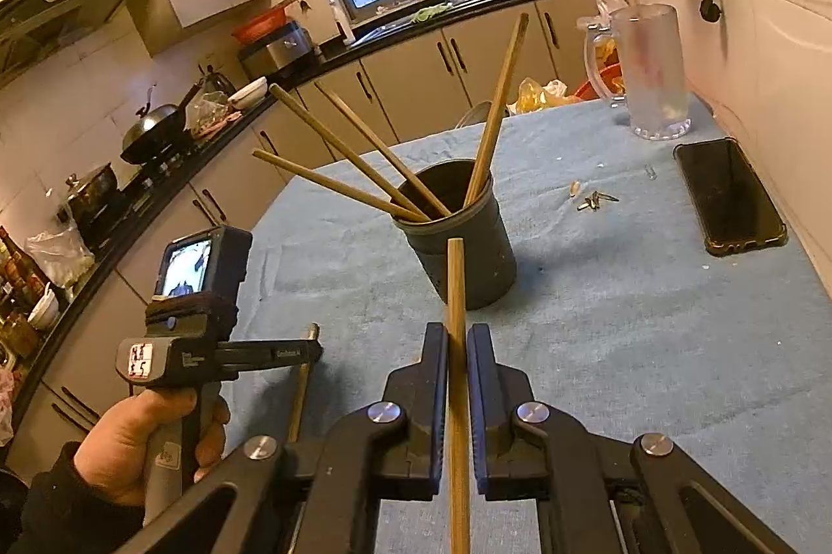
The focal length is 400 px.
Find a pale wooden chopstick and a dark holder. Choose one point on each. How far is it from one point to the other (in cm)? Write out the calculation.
Pale wooden chopstick: at (490, 132), depth ≈ 27.7 cm
Dark holder: at (490, 270), depth ≈ 31.3 cm
Offset across the image ≈ 10.1 cm
Depth offset = 31.3 − 27.7 = 3.6 cm
Straight-line distance = √(offset across the image² + depth offset²) = √(10.1² + 3.6²) = 10.7 cm
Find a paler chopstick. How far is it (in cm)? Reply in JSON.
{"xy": [397, 196], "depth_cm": 30.6}
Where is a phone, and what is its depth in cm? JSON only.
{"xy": [737, 211], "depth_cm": 28.8}
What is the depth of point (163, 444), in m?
0.176
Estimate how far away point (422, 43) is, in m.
1.422
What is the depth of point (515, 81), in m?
1.456
